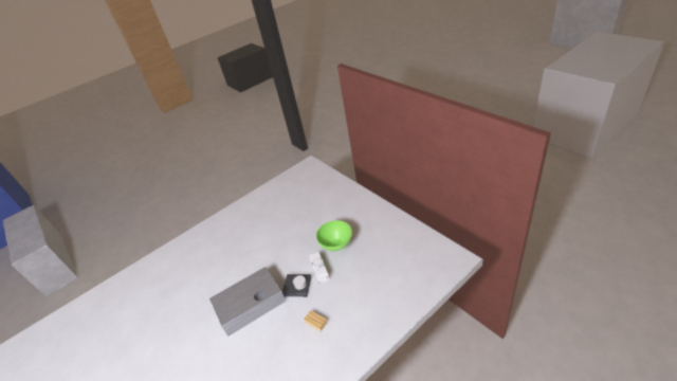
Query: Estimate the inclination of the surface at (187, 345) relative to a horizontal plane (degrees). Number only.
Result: 0
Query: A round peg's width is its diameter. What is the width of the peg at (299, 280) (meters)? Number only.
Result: 0.03
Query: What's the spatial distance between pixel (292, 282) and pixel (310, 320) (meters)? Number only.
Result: 0.13
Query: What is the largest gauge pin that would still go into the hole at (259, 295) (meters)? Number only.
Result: 0.03
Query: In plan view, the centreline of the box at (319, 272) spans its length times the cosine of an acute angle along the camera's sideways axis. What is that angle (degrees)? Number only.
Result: 71
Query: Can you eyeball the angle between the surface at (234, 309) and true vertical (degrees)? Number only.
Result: 90
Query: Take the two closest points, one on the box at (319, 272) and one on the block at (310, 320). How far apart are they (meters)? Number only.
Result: 0.09
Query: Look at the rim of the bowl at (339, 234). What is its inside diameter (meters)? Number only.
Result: 0.10
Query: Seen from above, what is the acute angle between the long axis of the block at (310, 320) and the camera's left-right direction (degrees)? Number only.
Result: 35
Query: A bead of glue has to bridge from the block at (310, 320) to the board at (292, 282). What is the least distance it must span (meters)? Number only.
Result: 0.05
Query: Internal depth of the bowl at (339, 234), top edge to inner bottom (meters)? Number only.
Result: 0.05
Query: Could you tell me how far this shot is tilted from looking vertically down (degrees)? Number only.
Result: 50
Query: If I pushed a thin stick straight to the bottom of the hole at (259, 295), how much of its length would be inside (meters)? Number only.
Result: 0.02
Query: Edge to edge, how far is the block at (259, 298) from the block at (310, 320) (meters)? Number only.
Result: 0.08
